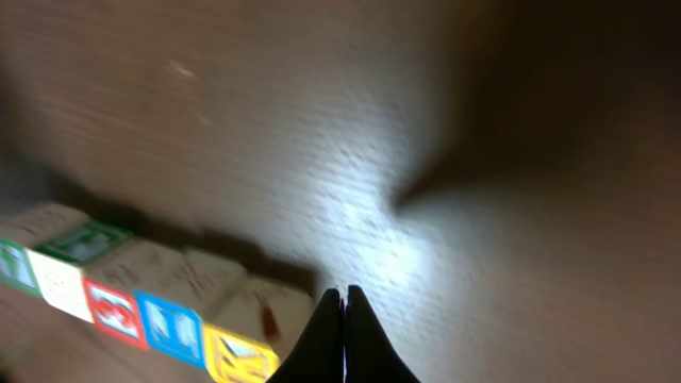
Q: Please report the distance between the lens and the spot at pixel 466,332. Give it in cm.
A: 12.0 centimetres
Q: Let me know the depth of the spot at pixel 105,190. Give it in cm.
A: 15.5 centimetres
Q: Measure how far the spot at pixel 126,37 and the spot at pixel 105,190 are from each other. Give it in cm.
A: 7.1 centimetres
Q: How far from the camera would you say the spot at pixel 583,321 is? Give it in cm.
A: 10.5 centimetres
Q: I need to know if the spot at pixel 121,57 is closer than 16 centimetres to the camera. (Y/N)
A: Y
